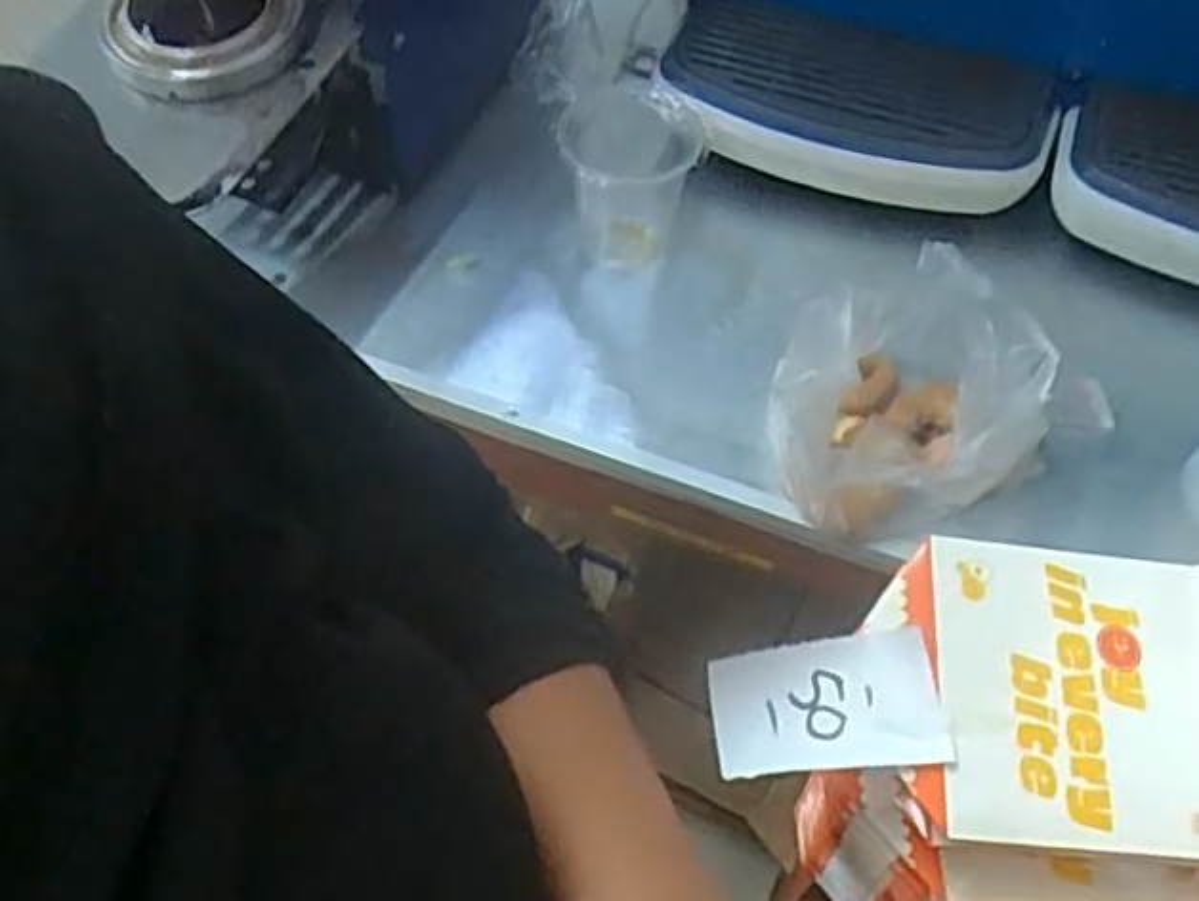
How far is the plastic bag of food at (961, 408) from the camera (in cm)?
59.0
